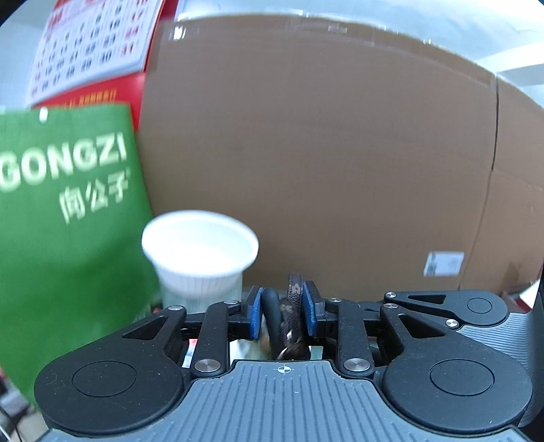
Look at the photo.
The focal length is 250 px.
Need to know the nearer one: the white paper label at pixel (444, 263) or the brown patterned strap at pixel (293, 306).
It looks like the brown patterned strap is nearer.
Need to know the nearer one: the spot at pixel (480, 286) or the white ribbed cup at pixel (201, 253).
It looks like the white ribbed cup at pixel (201, 253) is nearer.
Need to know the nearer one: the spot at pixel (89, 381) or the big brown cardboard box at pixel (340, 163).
It looks like the spot at pixel (89, 381) is nearer.
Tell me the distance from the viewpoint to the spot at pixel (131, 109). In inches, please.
11.3 in from the camera.
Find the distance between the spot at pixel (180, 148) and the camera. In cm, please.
30.7 cm.
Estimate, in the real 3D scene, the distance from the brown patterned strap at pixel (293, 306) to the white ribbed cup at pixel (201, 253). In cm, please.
Around 16.6 cm, point to point.
